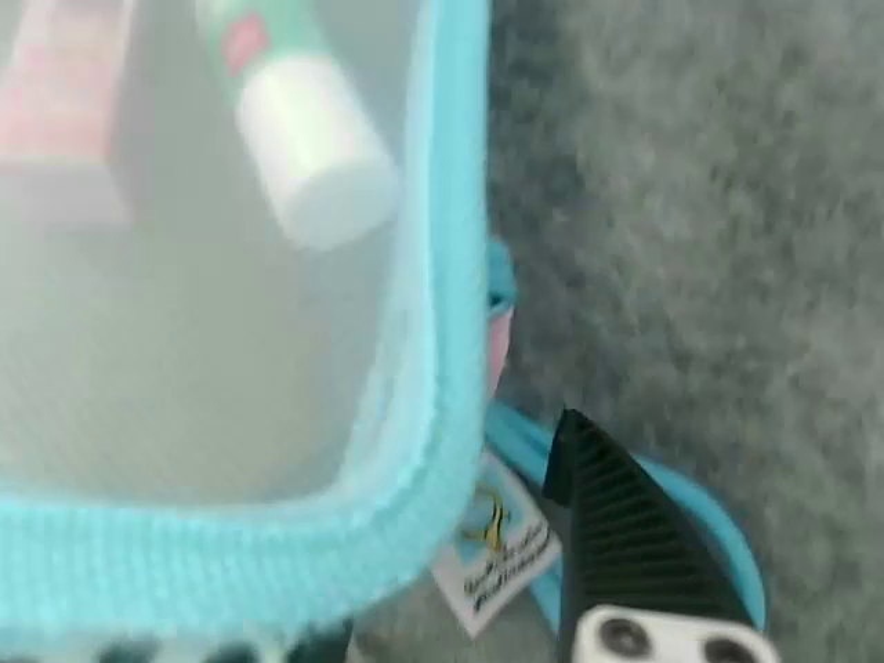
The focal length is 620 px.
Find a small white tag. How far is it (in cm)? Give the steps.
Location: (504, 544)
Opposite edges: (437, 584), (531, 496)
Apparent span = sqrt((531 - 437)^2 + (584 - 496)^2) = 129 px
Actual span: about 3.0 cm
Distance from the camera = focal length * actual span / apparent span = 620 * 3.0 / 129 = 14.4 cm
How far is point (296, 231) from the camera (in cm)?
13.3
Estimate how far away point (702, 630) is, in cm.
8.5
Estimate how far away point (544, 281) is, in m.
0.15
